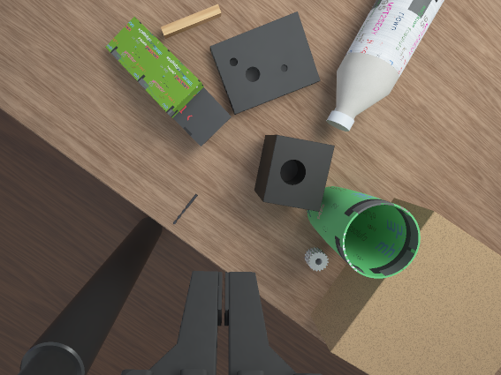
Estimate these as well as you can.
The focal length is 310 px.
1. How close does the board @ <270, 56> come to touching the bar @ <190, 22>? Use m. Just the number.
0.032
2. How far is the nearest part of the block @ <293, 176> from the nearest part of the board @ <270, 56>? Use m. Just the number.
0.040
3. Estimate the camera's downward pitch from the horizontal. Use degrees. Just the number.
78
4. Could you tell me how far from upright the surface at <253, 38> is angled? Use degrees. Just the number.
90
